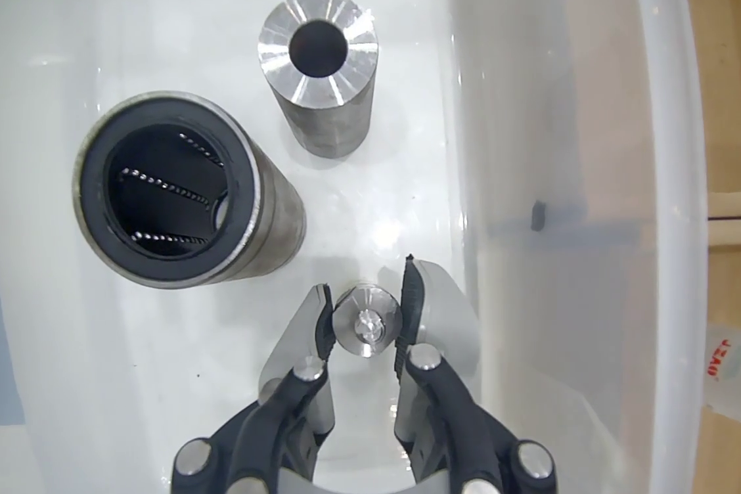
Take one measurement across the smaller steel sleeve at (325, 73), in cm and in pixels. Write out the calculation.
Actual size ≈ 3.6 cm
Edge pixels: (260, 66), (374, 79)
Size in the image = √((374 - 260)² + (79 - 66)²) = 115 px
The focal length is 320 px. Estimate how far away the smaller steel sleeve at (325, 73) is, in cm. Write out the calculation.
Depth = focal length · actual size / size in the image = 320 · 3.6 / 115 = 10.0 cm
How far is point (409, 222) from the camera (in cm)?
15.3
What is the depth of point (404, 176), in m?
0.151
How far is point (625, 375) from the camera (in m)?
0.072
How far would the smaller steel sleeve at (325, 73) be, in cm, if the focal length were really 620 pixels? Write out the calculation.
Depth = focal length · actual size / size in the image = 620 · 3.6 / 115 = 19.4 cm
